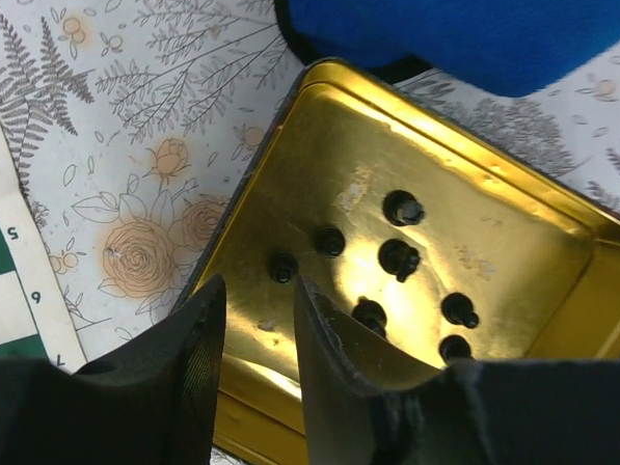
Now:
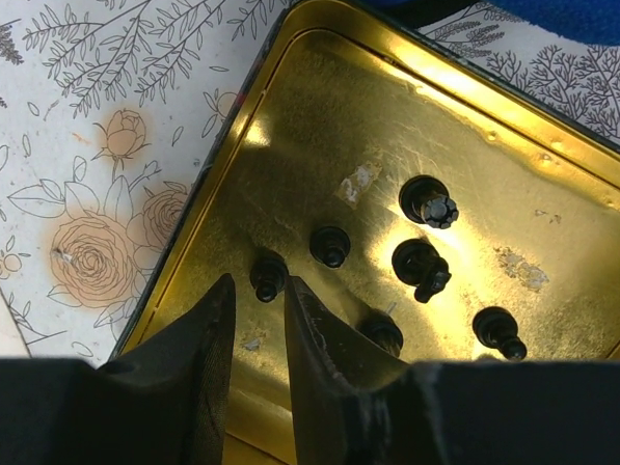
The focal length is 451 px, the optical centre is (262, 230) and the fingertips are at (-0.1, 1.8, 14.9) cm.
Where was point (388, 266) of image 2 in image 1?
[375, 260]
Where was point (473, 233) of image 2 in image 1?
[437, 233]
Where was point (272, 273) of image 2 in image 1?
[285, 263]
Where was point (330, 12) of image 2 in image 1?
[332, 72]
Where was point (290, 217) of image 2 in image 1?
[299, 222]
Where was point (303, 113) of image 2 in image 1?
[310, 143]
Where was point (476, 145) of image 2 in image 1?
[436, 168]
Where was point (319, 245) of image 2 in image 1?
[322, 242]
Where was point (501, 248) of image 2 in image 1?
[458, 246]
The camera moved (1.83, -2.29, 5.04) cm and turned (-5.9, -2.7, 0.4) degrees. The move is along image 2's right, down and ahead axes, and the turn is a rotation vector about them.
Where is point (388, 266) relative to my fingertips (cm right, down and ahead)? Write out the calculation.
Match in image 1: (375, 260)
Lens distortion: small
With the camera's turn undone = (375, 260) rotated by (5.9, 2.7, -0.4) degrees = (398, 213)
Shift in y = 213 − 266 = -53 px
Pixels from centre = 213 − 230 = -17 px
Depth = (focal length × move down − pixels from centre × move ahead) ÷ shift = (451 × (-2.29) − (-17) × 5.04) ÷ (-53) = (-1032.79 − (-85.68)) ÷ (-53) = -947.11 ÷ (-53) = 17.9 cm
Right of the camera = (x − centre x) × depth ÷ focal length = (388 − 262) × 17.9 ÷ 451 = 5.0 cm
Down from the camera = (y − centre y) × depth ÷ focal length = (266 − 230) × 17.9 ÷ 451 = 1.4 cm
Offset = (right, down, depth) − fingertips = (5.0, 1.4, 17.9) − (-0.1, 1.8, 14.9) = (5.1, -0.4, 3.0) cm
Between the fingers? no
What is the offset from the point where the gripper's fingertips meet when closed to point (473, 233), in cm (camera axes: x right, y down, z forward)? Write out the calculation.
Match in image 1: (437, 233)
Lens distortion: small
With the camera's turn undone = (437, 233) rotated by (5.9, 2.7, -0.4) degrees = (463, 185)
Shift in y = 185 − 233 = -48 px
Pixels from centre = 185 − 230 = -45 px
Depth = (focal length × move down − pixels from centre × move ahead) ÷ shift = (451 × (-2.29) − (-45) × 5.04) ÷ (-48) = (-1032.79 − (-226.8)) ÷ (-48) = -805.99 ÷ (-48) = 16.8 cm
Right of the camera = (x − centre x) × depth ÷ focal length = (473 − 262) × 16.8 ÷ 451 = 7.9 cm
Down from the camera = (y − centre y) × depth ÷ focal length = (233 − 230) × 16.8 ÷ 451 = 0.1 cm
Offset = (right, down, depth) − fingertips = (7.9, 0.1, 16.8) − (-0.1, 1.8, 14.9) = (8.0, -1.7, 1.9) cm
Between the fingers? no
